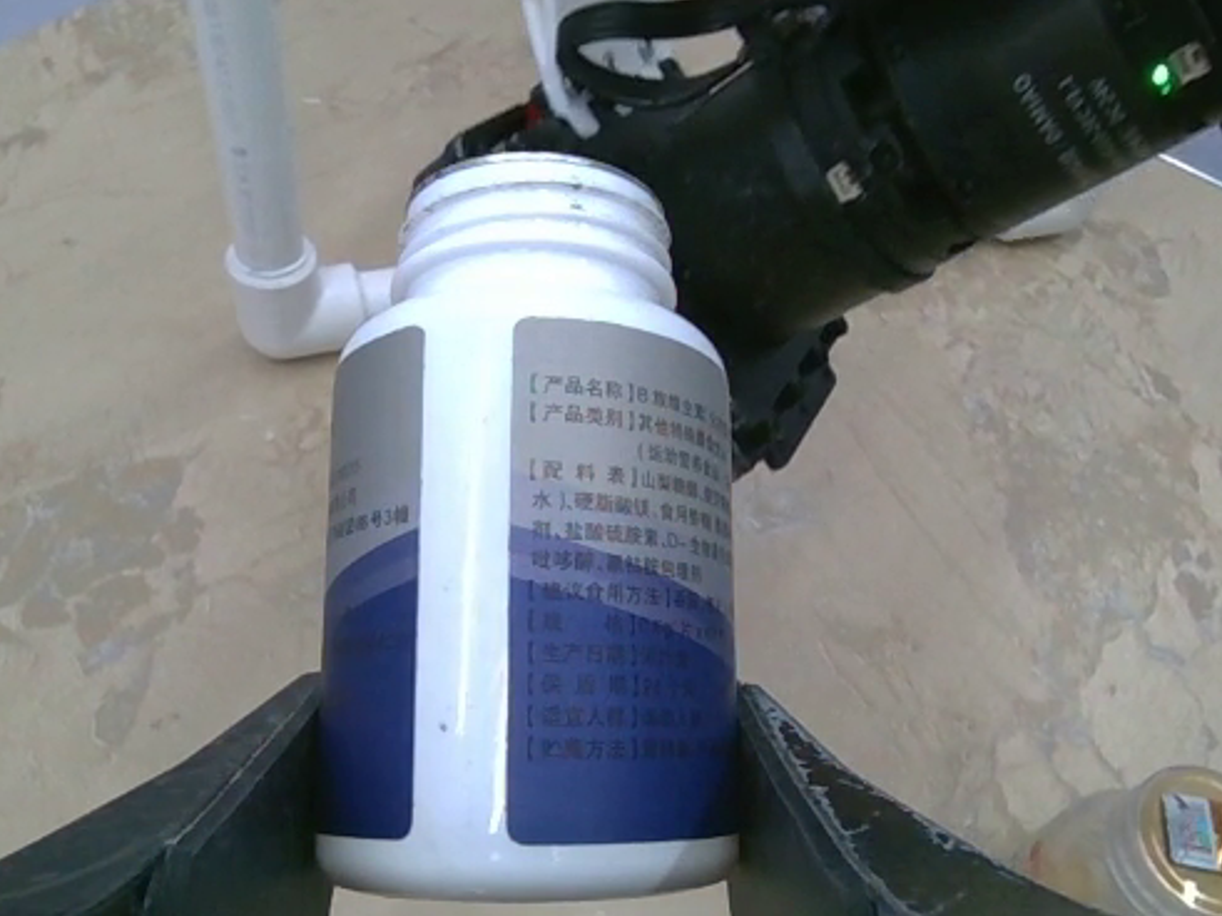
Tell me how wide the white bottle @ (526,720) is. (in centimetres) No need to be exact. Write numbers in words.
five centimetres
Pick the farther one: the white bottle @ (526,720) or the container @ (1166,852).
the container
How long is the white bottle @ (526,720) at its longest point (centimetres)? No need to be exact. Write numbers in words.
eight centimetres
need distance the container @ (1166,852) to the white bottle @ (526,720)
(in centimetres) No need to be exact. Write numbers in words.
twenty-one centimetres
